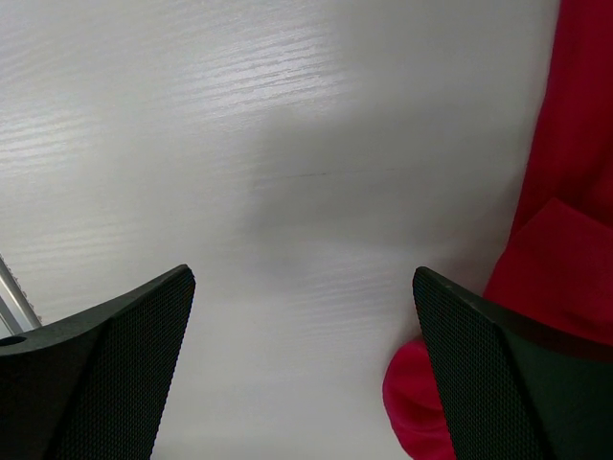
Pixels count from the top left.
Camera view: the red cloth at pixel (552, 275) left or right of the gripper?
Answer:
Hmm, right.
